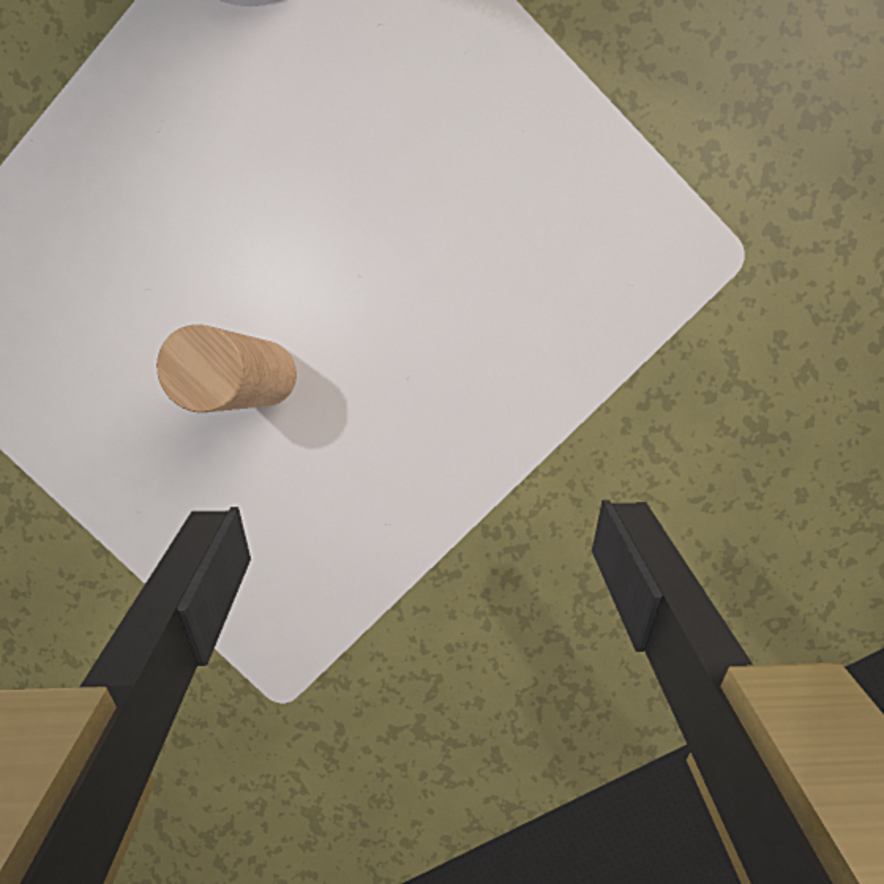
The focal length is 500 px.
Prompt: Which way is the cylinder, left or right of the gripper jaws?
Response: left

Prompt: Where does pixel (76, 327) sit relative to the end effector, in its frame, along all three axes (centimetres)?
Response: left: 19.2cm, up: 0.2cm and forward: 17.9cm

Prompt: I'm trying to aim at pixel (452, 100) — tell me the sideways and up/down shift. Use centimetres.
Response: right: 1.9cm and up: 11.0cm

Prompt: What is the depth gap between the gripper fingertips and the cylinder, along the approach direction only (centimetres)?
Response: 9.6cm

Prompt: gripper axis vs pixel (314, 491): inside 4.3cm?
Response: no

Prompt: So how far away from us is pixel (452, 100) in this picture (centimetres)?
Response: 26.0cm

